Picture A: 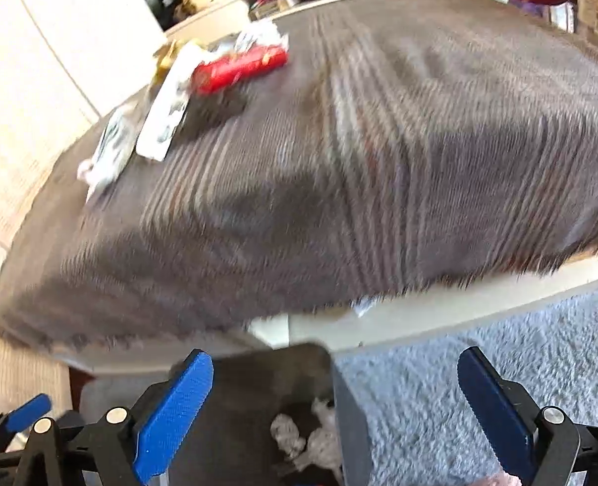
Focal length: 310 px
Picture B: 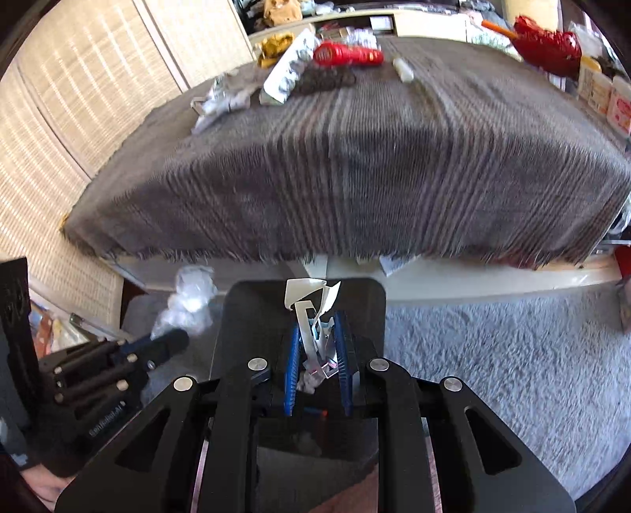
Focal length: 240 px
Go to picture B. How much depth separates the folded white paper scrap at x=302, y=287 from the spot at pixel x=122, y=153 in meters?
0.234
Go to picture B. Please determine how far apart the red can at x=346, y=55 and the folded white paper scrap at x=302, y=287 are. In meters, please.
0.230
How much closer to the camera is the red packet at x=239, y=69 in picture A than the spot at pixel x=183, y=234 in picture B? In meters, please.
0.051
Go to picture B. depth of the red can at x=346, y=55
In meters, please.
0.179
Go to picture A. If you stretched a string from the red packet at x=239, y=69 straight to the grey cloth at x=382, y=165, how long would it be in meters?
0.162
